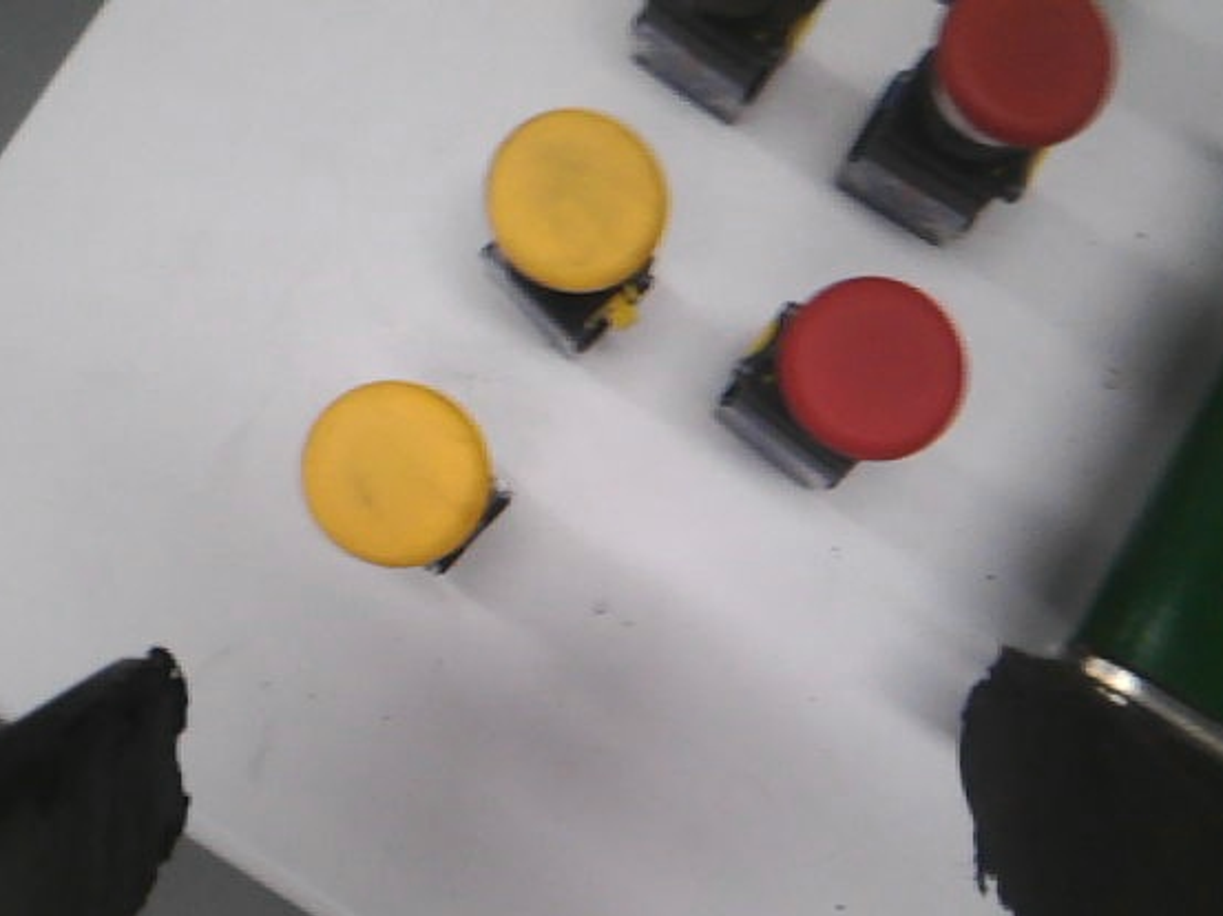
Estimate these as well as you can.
Question: After img = np.flipud(img), which side of the red button at column 872, row 375 is the yellow button at column 576, row 186 on, left or right?
a. right
b. left
Answer: b

Question: Scanning the image like a line of Arabic text, which would you come to first, the red button at column 872, row 375 or the yellow button at column 576, row 186?
a. the red button
b. the yellow button
Answer: a

